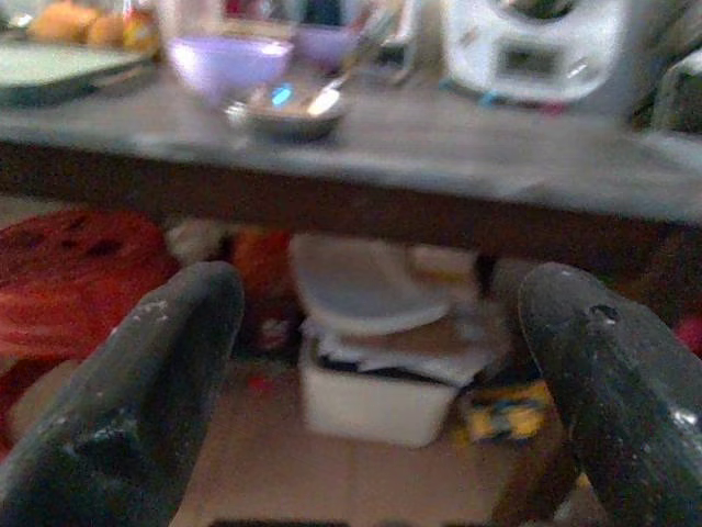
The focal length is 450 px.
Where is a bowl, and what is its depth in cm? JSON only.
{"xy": [221, 68], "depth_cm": 47.6}
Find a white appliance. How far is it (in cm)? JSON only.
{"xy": [590, 54], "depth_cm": 71.4}
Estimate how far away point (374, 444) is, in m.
0.969
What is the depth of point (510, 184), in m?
0.408
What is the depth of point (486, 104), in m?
0.708
